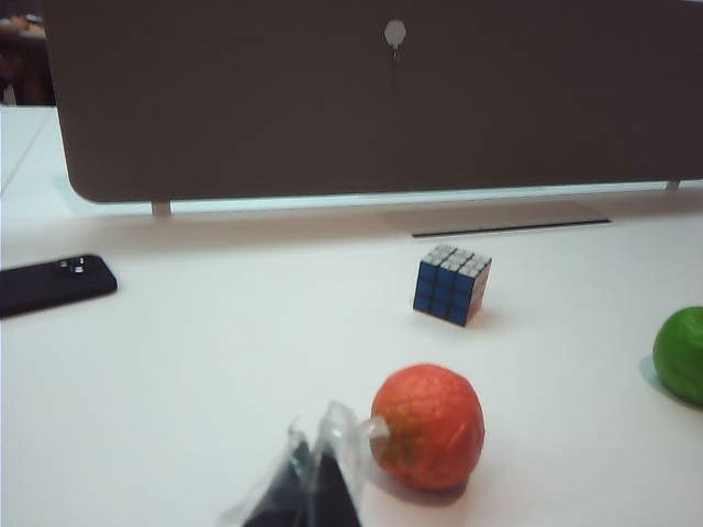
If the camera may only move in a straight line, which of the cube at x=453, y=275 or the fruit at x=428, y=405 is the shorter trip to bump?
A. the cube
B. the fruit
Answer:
B.
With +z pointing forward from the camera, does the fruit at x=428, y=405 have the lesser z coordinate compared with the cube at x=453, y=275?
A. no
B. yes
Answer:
B.
